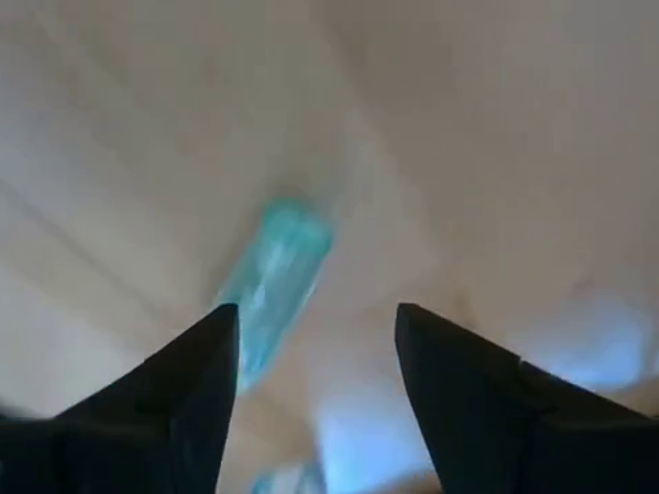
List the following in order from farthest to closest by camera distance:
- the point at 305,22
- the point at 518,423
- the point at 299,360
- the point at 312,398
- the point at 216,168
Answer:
the point at 312,398
the point at 299,360
the point at 216,168
the point at 305,22
the point at 518,423

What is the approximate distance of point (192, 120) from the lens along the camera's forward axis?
0.372 feet

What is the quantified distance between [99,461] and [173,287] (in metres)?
0.119

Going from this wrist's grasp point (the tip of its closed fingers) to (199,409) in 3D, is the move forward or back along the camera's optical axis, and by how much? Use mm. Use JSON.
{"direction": "back", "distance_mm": 42}

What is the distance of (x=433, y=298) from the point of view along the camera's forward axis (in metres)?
0.177

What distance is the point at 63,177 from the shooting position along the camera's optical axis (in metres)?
0.118

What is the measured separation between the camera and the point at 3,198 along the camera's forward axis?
11.9 centimetres

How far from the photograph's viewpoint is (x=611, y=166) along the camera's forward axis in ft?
0.480

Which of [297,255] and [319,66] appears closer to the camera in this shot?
[319,66]

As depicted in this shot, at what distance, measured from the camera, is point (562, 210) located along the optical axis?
156mm

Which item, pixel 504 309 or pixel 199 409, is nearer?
pixel 199 409

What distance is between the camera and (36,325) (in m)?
0.156

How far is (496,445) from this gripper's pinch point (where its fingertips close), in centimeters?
4.7

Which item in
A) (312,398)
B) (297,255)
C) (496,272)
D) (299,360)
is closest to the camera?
(297,255)

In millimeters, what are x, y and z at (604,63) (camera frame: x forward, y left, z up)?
(122, -72, 48)

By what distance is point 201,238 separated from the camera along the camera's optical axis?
140 millimetres

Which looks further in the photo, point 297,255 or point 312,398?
point 312,398

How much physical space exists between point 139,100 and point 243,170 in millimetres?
33

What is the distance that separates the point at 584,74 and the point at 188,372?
0.124 metres

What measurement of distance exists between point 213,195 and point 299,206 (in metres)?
0.027

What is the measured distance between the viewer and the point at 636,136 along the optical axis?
14.0cm

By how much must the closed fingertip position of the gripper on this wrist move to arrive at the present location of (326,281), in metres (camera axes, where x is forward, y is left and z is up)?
(0.052, 0.002, 0.005)

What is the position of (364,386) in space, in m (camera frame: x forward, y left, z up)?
(0.214, -0.016, -0.066)

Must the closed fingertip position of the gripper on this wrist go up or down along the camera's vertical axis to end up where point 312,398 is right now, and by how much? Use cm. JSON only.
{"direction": "down", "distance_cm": 5.5}

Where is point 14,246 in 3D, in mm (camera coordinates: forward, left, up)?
(131, 100, 0)

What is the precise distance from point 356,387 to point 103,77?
169mm

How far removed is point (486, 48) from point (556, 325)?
0.443 feet
